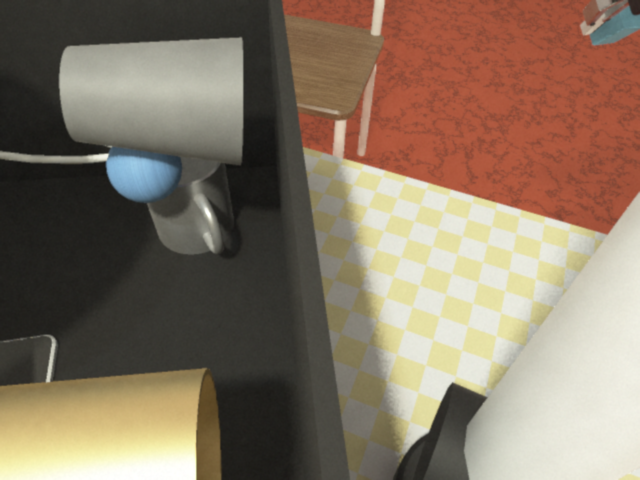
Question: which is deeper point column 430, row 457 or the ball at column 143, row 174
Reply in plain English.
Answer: The farther one is the ball at column 143, row 174.

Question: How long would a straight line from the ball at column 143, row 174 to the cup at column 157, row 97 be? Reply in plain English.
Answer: I'd say 2.9 in.

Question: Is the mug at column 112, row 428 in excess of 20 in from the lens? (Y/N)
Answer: N.

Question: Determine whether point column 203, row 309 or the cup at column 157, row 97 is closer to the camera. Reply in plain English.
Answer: Pretty sure it's the cup at column 157, row 97.

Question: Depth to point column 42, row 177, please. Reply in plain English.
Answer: Roughly 21.7 in from the viewpoint.

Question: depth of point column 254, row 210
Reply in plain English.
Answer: 21.0 in, roughly.

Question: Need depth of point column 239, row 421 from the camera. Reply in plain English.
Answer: Point column 239, row 421 sits about 15.4 in away.

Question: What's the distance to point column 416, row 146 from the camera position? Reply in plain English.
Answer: It's about 72.5 in away.

